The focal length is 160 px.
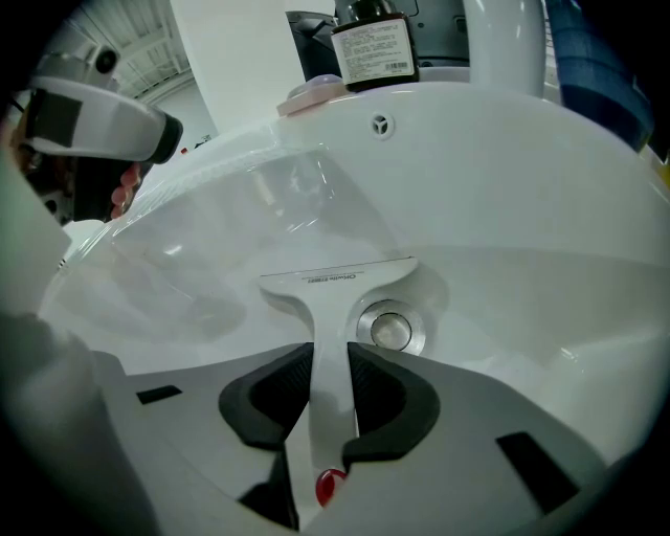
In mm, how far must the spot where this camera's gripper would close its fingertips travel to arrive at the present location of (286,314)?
57

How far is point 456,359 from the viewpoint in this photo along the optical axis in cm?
9.1

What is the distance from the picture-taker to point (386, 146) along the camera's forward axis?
11.5 cm

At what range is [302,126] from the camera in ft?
0.579

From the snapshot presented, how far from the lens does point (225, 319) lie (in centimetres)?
14.4

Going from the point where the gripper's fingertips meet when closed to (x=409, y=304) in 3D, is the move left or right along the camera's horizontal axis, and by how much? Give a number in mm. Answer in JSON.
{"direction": "right", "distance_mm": 71}

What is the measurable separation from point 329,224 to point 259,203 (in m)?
0.092

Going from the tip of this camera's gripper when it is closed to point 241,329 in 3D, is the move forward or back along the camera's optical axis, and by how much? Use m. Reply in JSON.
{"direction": "forward", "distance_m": 0.033}

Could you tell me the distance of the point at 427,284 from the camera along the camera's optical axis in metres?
0.127

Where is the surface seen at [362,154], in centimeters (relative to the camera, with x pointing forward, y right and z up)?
(13.9, 2.9, 11.2)

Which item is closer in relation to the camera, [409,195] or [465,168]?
[465,168]

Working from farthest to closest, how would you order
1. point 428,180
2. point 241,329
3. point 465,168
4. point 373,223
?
point 373,223, point 241,329, point 428,180, point 465,168

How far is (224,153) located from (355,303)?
1.183 feet

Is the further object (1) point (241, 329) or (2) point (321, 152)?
(2) point (321, 152)

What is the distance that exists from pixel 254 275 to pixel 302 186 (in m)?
0.125

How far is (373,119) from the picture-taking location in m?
0.108

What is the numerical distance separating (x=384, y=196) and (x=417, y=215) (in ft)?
0.127

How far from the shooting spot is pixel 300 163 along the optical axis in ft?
0.592

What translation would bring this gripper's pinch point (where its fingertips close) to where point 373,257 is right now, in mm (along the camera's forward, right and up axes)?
(54, 48, 61)

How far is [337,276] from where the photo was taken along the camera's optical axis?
4.99 inches

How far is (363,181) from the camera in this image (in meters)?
0.158

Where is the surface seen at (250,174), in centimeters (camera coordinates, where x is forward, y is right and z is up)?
(16.1, -9.9, 10.8)

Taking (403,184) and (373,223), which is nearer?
(403,184)

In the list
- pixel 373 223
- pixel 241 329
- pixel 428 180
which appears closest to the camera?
pixel 428 180

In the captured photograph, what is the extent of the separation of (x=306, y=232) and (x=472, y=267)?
17.7 cm

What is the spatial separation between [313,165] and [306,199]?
0.046 m

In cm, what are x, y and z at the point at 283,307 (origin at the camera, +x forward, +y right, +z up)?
(15.0, -5.0, -4.2)
